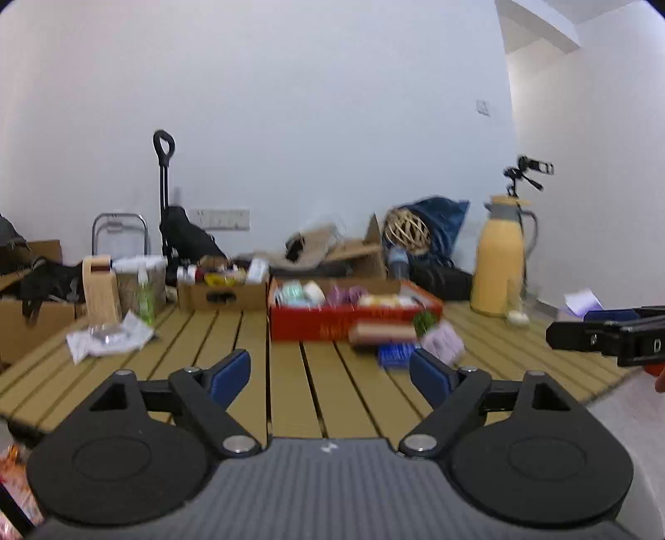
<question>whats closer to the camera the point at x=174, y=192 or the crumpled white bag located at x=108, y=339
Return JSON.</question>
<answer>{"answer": "crumpled white bag located at x=108, y=339"}</answer>
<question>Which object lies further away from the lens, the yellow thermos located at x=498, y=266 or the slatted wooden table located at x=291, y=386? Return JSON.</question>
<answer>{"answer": "yellow thermos"}</answer>
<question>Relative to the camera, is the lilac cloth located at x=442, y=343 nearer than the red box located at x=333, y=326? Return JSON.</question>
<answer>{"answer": true}</answer>
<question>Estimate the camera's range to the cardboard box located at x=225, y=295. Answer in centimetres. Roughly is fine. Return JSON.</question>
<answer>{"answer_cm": 68}</answer>
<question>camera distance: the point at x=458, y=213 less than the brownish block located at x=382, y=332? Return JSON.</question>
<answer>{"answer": false}</answer>
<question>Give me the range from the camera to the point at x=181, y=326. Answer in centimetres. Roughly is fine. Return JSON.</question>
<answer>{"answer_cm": 58}</answer>
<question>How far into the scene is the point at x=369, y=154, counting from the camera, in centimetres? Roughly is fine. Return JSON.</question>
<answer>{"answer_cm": 127}</answer>
